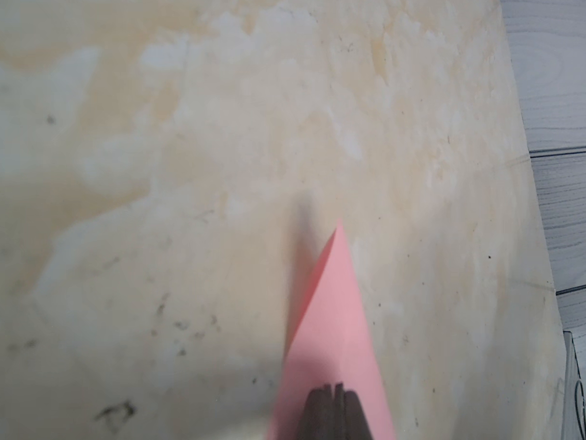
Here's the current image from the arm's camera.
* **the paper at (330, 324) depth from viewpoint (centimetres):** 10
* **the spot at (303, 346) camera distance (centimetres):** 9
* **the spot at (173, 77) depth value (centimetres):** 8
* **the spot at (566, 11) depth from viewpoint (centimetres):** 37
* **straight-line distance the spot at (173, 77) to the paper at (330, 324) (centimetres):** 8
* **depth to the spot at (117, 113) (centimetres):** 7
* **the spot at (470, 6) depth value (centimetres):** 27
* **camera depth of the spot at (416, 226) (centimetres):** 16
